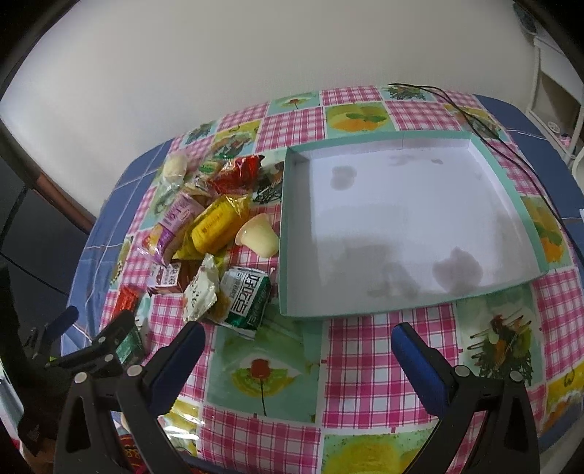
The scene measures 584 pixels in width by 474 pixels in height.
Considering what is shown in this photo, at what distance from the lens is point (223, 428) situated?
16.4cm

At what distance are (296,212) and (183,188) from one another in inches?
7.68

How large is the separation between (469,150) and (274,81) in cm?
42.7

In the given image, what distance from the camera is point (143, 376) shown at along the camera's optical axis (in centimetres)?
6.1

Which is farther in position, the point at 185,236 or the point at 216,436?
the point at 185,236

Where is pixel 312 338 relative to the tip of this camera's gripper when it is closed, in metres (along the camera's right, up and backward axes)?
(0.014, -0.038, -0.066)

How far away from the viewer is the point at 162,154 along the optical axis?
1.659ft

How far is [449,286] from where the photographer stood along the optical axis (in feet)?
0.585

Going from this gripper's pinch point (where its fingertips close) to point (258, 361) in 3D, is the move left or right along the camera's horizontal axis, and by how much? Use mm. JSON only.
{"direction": "left", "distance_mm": 36}

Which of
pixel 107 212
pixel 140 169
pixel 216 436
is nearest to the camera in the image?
pixel 216 436

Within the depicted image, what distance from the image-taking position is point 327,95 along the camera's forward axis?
1.263ft

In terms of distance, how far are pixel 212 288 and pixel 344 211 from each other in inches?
6.37

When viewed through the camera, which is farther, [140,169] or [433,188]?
[140,169]

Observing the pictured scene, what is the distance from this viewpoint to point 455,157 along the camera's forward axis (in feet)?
0.784

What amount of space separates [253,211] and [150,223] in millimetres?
227

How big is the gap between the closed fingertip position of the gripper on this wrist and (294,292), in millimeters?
87

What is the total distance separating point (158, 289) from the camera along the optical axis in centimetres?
25.4

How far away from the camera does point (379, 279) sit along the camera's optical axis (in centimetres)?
20.3

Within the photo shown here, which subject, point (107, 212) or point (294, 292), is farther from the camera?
point (107, 212)

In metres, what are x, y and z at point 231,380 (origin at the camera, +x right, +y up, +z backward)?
(-0.063, -0.122, -0.190)

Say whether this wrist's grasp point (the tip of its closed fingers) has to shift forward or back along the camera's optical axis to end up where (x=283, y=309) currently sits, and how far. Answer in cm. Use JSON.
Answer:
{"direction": "forward", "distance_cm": 6.2}

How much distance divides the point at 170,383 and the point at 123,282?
352 mm

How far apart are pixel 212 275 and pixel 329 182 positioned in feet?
0.588

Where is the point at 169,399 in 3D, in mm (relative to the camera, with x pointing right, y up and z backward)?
(-51, -58, -67)

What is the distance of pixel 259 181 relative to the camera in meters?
0.316

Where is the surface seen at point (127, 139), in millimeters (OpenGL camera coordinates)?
(-591, 415, -543)

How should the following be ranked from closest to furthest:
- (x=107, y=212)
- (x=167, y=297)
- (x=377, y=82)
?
(x=167, y=297), (x=377, y=82), (x=107, y=212)
